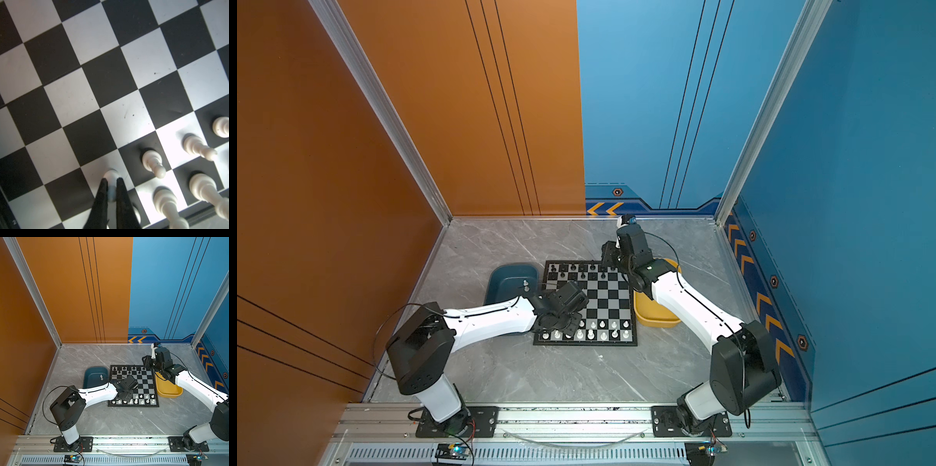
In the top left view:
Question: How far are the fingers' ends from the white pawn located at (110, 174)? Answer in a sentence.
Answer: It's 0.9 centimeters.

